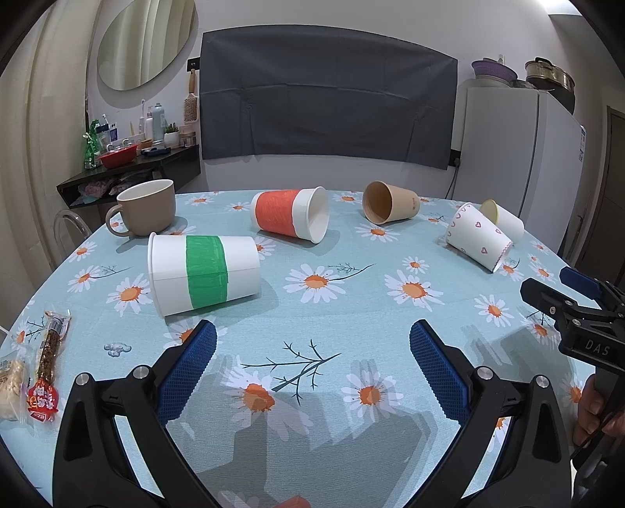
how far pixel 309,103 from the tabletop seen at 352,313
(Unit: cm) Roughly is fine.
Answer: 91 centimeters.
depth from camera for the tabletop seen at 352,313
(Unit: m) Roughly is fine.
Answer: 0.21 meters.
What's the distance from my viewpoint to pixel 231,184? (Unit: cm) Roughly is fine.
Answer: 100 centimeters.
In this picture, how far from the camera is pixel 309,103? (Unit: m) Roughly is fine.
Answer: 0.83 meters.
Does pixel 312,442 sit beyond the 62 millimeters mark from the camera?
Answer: Yep.
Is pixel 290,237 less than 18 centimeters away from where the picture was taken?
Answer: Nope.
